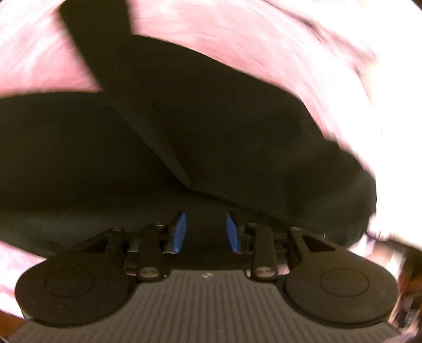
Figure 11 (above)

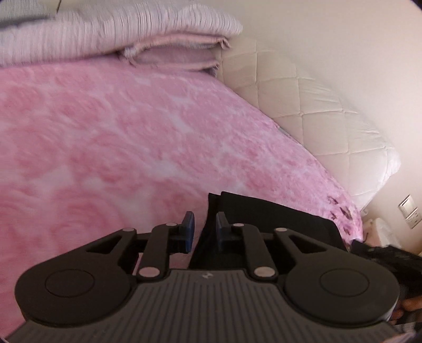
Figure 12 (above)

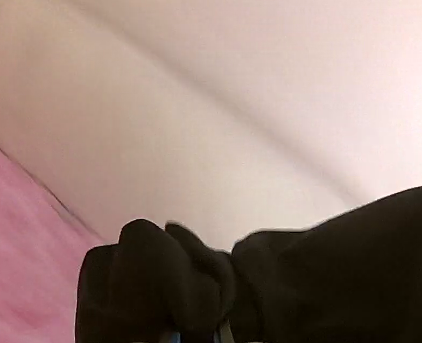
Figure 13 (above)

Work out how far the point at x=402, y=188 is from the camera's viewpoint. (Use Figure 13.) 684 mm
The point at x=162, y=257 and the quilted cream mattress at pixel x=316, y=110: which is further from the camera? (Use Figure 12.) the quilted cream mattress at pixel x=316, y=110
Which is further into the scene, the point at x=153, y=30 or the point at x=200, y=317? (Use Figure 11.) the point at x=153, y=30
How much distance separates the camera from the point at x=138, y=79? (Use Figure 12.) 498 mm
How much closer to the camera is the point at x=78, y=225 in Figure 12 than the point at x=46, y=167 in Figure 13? 507 mm
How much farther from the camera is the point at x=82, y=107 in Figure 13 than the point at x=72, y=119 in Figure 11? 494 mm
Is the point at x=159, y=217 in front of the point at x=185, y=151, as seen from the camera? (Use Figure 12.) yes
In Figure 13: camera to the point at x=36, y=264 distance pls 553 mm
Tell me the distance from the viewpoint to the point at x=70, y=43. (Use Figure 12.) 353 mm
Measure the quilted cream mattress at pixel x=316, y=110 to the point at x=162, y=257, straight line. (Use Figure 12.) 737 mm
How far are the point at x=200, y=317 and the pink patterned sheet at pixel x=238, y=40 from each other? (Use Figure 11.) 425 mm
